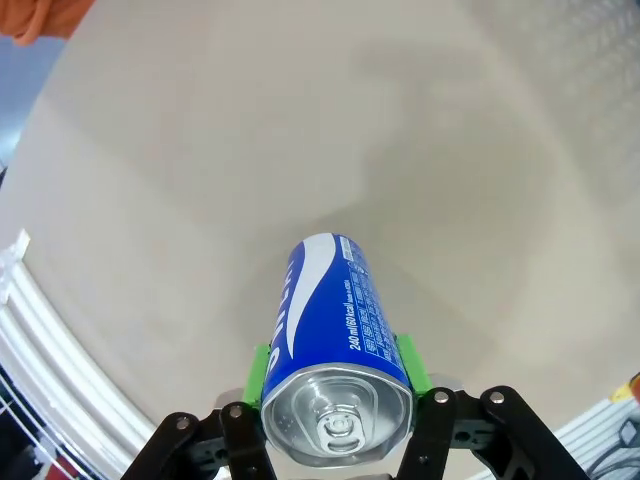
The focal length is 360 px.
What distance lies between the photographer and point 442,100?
21.1 cm

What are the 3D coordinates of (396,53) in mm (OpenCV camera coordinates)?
(45, -133, 205)

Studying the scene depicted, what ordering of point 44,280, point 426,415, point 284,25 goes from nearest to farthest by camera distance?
point 426,415 < point 284,25 < point 44,280

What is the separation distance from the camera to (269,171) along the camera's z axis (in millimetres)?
245

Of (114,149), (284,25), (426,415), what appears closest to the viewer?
(426,415)

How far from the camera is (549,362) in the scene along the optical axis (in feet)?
0.851

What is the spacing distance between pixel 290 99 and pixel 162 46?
0.116m

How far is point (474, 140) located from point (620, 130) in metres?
0.121

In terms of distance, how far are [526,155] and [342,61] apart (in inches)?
5.42

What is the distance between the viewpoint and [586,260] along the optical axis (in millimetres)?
227

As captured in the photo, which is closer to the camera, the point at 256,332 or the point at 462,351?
the point at 462,351

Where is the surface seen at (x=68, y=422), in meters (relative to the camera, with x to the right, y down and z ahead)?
(-0.396, 0.251, 0.412)

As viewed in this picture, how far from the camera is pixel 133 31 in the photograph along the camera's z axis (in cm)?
22.2

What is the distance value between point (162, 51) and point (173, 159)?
8.8 centimetres

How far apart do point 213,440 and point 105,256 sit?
10.61 inches

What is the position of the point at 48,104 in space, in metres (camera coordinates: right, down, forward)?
(-0.271, -0.150, 0.254)

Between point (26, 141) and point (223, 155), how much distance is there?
0.247 meters

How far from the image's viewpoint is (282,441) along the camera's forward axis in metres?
0.108

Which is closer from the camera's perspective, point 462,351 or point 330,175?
point 330,175

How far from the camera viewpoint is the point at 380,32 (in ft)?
0.662

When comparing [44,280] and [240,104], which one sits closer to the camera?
[240,104]

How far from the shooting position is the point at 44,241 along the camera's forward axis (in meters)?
0.305

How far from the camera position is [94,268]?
0.302m
